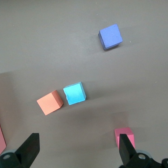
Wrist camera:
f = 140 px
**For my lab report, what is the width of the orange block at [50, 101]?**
8.0 centimeters

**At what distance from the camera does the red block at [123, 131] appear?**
50.8 centimeters

